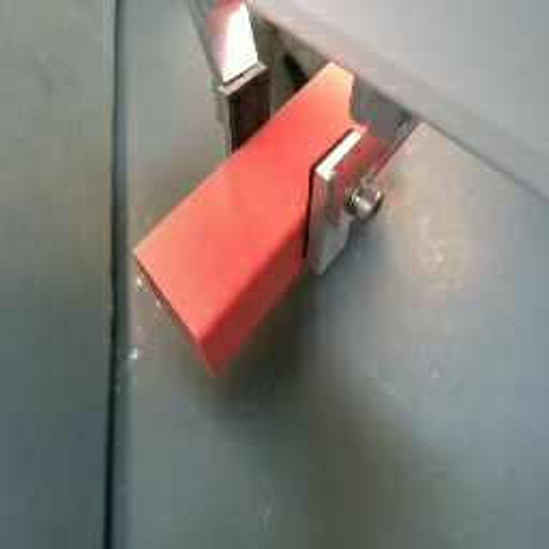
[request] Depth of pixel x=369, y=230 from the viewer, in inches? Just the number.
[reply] 7.5
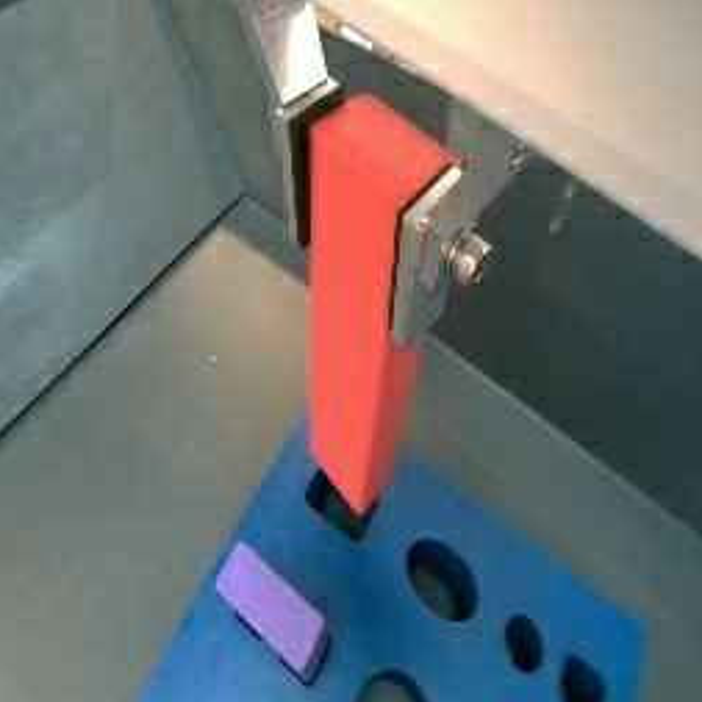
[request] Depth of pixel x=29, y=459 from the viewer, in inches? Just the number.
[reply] 13.4
